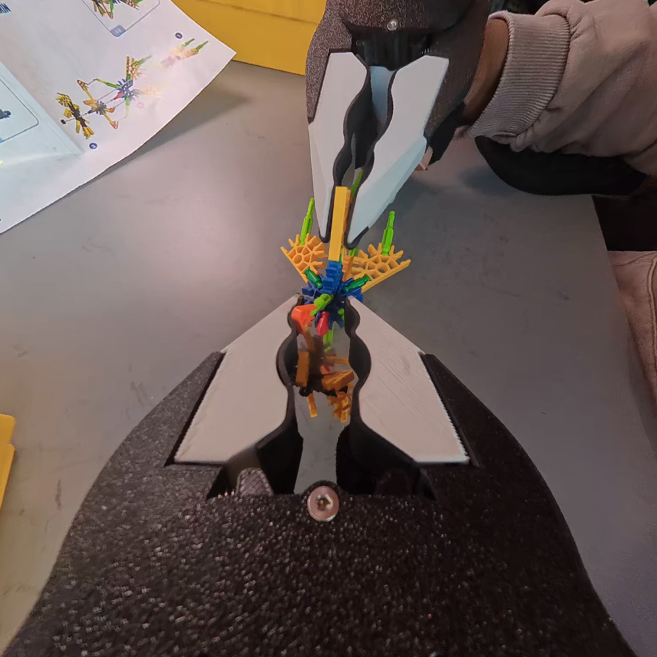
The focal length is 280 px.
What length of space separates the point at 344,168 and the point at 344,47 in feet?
0.206

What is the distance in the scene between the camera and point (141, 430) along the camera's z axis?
0.230ft

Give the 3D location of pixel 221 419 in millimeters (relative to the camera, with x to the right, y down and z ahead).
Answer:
(-28, 24, 72)

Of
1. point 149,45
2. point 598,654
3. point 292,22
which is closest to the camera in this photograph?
point 598,654

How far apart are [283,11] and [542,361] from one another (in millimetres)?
436

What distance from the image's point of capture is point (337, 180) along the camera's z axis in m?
0.153

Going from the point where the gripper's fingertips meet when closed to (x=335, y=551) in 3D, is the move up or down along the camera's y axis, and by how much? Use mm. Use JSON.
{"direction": "down", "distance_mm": 52}

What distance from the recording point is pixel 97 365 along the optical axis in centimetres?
17.7

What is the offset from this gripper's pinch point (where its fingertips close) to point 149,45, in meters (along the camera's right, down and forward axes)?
(-0.182, -0.274, 0.128)

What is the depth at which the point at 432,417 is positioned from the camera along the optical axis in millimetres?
74

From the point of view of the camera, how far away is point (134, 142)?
0.267 metres

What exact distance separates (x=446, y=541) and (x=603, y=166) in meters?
0.402

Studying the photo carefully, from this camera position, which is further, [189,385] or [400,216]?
[400,216]

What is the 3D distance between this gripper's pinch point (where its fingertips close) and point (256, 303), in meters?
0.076

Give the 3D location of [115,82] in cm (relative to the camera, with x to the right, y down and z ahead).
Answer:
(-20.8, -24.0, 26.9)

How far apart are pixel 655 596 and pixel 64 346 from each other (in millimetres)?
369

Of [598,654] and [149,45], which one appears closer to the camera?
[598,654]

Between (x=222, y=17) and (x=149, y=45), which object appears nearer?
(x=149, y=45)

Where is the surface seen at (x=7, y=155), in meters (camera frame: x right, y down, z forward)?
(-0.267, -0.144, 0.228)

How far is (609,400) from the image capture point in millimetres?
191

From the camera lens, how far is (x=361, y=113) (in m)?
0.160

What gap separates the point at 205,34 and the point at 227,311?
32.1cm

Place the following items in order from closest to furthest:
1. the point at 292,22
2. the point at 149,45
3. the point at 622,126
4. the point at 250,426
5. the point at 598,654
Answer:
the point at 598,654 < the point at 250,426 < the point at 622,126 < the point at 149,45 < the point at 292,22

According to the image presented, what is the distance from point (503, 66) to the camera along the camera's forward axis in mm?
203

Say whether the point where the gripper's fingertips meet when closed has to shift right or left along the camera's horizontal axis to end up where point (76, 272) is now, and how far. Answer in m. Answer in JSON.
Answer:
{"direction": "left", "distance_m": 0.187}

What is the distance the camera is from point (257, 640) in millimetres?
38

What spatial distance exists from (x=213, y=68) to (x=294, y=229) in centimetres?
21.7
